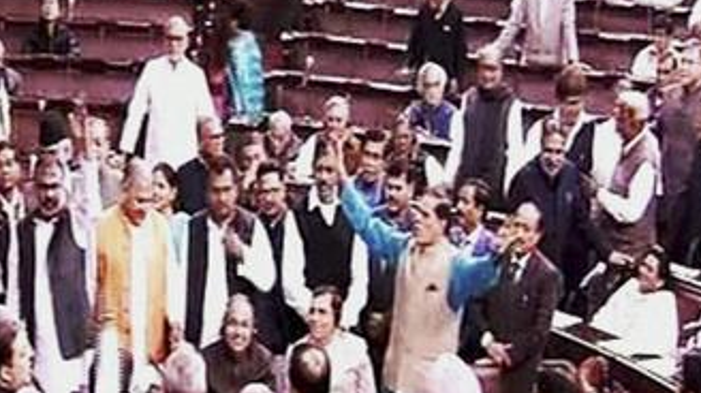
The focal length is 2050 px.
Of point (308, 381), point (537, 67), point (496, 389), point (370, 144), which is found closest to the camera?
point (308, 381)

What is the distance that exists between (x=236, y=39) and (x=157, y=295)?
12.5ft

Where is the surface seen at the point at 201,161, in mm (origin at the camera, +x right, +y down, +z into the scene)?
(-591, -141, 8137)

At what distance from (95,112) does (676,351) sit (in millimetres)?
4297

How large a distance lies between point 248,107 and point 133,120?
118 centimetres

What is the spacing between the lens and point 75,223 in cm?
692

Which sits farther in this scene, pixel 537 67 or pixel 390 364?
pixel 537 67

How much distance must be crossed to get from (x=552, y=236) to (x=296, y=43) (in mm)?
4558

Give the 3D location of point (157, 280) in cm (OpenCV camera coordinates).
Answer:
(-67, 29, 706)

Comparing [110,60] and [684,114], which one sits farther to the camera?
[110,60]

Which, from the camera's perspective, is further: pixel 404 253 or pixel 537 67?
pixel 537 67

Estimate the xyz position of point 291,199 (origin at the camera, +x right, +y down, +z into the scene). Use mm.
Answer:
(-223, 12, 7778)

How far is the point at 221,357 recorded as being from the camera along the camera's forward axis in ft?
20.5

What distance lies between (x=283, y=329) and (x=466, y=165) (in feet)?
5.45

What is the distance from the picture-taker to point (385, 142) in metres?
8.51

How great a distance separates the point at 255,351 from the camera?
6272 millimetres

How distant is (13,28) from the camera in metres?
12.5

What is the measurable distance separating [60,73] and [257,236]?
15.0ft

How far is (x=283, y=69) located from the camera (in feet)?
41.0

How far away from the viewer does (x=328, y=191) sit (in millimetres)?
7599

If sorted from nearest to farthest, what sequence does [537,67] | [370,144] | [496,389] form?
[496,389], [370,144], [537,67]

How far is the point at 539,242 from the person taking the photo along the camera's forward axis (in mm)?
7791

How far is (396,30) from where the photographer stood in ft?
41.7
